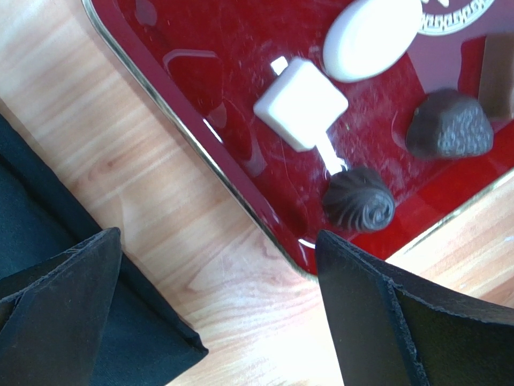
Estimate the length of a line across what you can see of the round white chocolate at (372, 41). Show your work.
Actual size ~ 3.2 cm
Opposite edges: (325, 41), (412, 41)
Apparent size = 412 - 325 = 87 px
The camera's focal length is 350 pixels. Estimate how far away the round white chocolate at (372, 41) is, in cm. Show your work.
Distance = focal length * actual size / apparent size = 350 * 3.2 / 87 = 12.9 cm
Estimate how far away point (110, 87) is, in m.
0.134
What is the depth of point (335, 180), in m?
0.153
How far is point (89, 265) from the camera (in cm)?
11.3
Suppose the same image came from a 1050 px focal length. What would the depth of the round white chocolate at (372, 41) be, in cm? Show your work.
Distance = focal length * actual size / apparent size = 1050 * 3.2 / 87 = 38.6 cm
